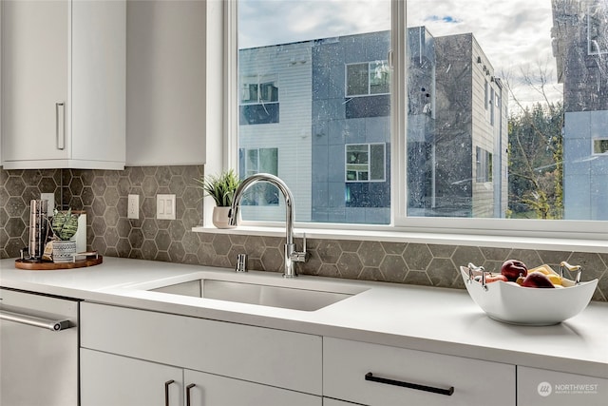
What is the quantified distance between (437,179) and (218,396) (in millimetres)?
1099

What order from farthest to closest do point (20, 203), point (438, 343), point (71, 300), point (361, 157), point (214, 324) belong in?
point (20, 203)
point (361, 157)
point (71, 300)
point (214, 324)
point (438, 343)

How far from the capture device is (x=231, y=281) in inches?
85.2

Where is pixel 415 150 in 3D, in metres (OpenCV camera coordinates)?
(0.42, -0.20, 2.10)

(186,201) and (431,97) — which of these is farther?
(186,201)

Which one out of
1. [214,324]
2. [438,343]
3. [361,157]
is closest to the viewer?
[438,343]

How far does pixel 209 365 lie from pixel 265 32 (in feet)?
5.02

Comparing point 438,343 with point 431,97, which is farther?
point 431,97

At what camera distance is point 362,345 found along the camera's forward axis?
4.37 feet

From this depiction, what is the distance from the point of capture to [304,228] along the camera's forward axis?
7.58 ft

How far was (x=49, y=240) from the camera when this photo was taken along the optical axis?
244cm

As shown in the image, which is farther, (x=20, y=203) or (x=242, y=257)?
(x=20, y=203)

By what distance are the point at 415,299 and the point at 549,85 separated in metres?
0.87

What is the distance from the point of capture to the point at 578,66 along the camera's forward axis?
183 centimetres

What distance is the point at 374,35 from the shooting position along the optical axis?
2195mm

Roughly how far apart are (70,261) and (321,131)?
3.93 ft

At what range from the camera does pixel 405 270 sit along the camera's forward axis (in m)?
1.94

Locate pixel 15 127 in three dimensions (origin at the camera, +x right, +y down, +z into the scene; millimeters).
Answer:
(-1275, -332, 2438)

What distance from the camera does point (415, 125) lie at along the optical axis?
2.10 m

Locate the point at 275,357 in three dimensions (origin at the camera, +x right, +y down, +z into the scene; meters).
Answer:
(-0.07, 0.40, 1.45)

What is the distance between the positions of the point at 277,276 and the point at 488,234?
789 millimetres

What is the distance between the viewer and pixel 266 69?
246 centimetres

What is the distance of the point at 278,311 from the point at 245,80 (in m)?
1.33
